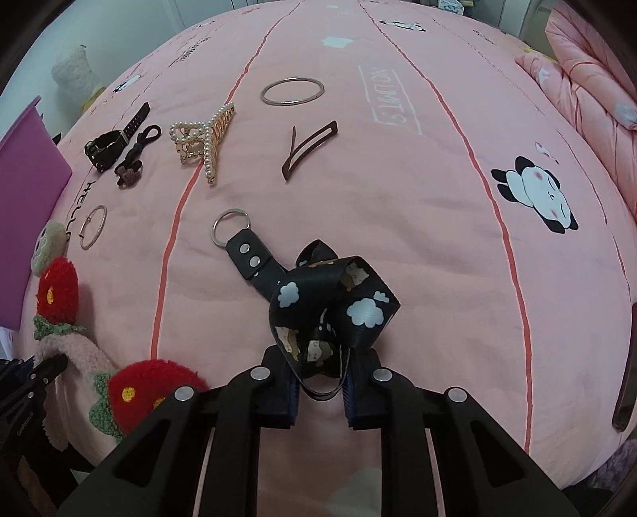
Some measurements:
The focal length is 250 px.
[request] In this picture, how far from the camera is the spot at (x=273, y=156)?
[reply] 18 cm
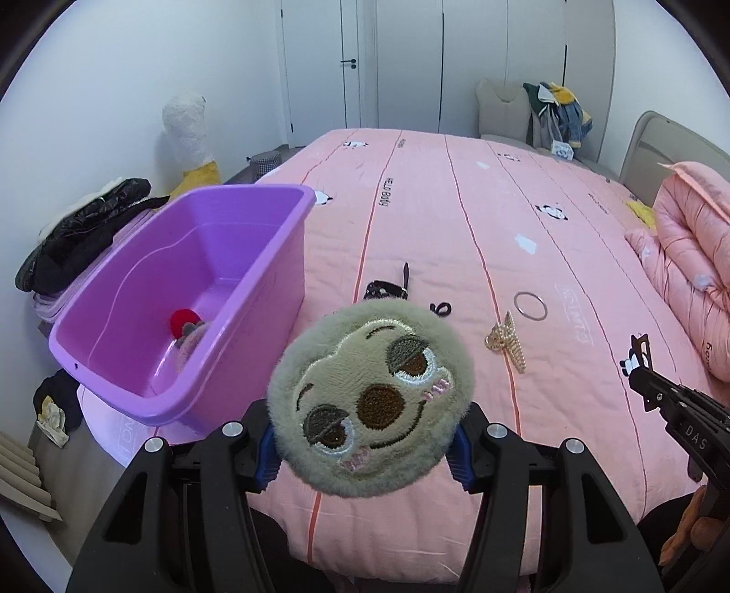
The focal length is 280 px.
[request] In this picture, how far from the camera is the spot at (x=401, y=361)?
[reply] 8 cm
